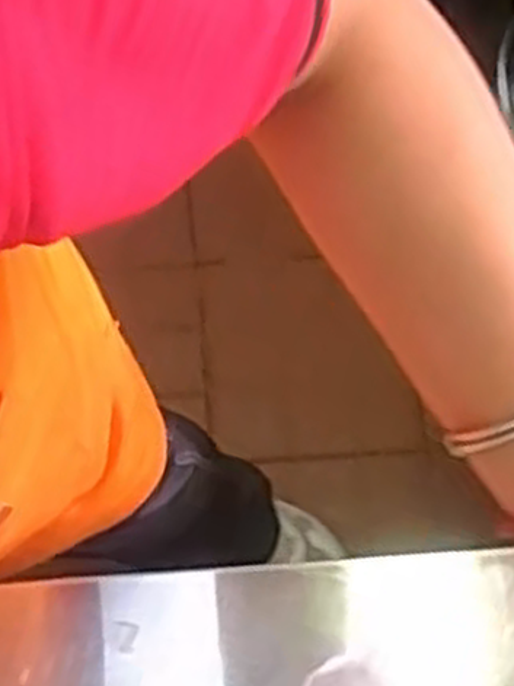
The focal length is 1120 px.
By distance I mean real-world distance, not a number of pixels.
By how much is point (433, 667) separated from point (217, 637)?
13.5 cm

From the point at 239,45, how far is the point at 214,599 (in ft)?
1.482

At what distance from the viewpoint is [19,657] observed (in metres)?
0.673

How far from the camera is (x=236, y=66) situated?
31.7 centimetres

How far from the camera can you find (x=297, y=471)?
4.988ft

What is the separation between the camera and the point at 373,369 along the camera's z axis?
5.154 feet

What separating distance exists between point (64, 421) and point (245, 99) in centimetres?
32.5

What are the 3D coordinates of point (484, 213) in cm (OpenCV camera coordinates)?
(7.8, -4.6, 39.5)

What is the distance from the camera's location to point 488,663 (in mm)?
710

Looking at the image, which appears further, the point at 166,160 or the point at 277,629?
the point at 277,629

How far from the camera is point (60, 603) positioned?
0.682 m

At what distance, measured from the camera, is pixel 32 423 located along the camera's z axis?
58.1 centimetres

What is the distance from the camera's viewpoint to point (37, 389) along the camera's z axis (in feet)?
1.895

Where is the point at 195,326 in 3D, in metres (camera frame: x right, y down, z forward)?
(-0.088, -0.024, 1.584)

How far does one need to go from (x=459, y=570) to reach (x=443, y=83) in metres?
0.418

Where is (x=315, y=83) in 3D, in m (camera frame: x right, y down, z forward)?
(0.020, -0.089, 0.379)

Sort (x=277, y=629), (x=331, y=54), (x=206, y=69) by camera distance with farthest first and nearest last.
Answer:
(x=277, y=629) > (x=331, y=54) > (x=206, y=69)

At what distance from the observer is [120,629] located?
681 mm

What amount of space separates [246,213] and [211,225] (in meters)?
0.053

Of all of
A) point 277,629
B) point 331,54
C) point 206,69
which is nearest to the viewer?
point 206,69

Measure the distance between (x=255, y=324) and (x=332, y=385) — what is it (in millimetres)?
138

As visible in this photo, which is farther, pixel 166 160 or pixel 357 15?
pixel 357 15

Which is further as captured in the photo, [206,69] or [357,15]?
[357,15]
